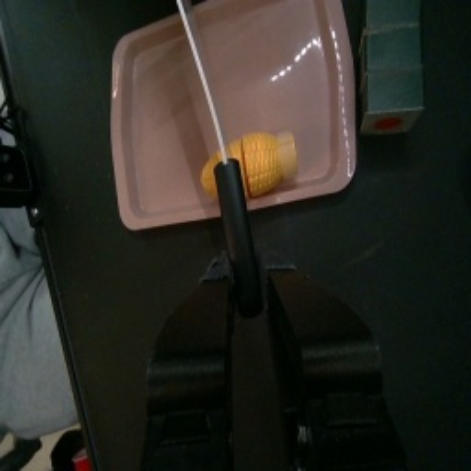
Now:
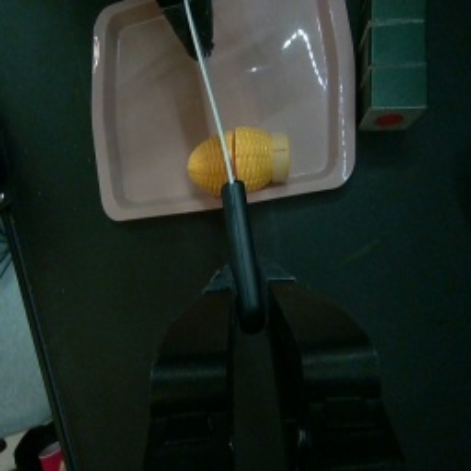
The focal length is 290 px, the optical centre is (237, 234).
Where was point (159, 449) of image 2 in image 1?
on the gripper
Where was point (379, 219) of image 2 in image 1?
[383, 221]
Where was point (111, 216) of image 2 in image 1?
[127, 225]
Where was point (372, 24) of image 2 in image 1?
[367, 32]
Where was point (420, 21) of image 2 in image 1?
[415, 25]
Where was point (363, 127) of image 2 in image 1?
[363, 132]
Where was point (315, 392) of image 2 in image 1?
on the gripper
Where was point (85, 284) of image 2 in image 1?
[106, 289]
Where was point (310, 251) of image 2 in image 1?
[314, 253]
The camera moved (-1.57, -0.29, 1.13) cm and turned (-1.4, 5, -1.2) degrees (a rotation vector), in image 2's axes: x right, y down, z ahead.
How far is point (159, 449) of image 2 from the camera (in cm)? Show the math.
In image 1: it moves with the camera, so can't triangulate
Depth ≈ 6.5 cm
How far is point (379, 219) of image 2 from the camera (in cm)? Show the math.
In image 1: (383, 221)
Lens distortion: small
With the camera's turn undone = (383, 221) rotated by (1.4, -5, 1.2) degrees = (353, 217)
Parallax in x = 353 - 379 = -26 px
Pixels from centre = 353 - 237 = 116 px
Depth = (focal length × move right - pixels from centre × move ahead) / parallax = (290 × (-1.57) - 116 × 1.13) / (-26) = (-455.3 - 131.08) / (-26) = -586.38 / (-26) = 22.6 cm
